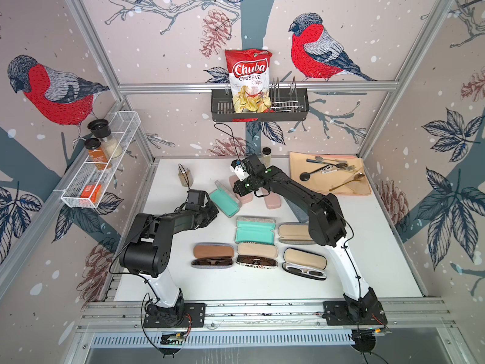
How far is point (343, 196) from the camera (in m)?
1.065
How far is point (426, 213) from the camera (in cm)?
83.7
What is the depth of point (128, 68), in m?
0.904
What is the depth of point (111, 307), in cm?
77.9
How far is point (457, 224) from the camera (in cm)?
71.7
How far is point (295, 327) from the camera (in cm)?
72.8
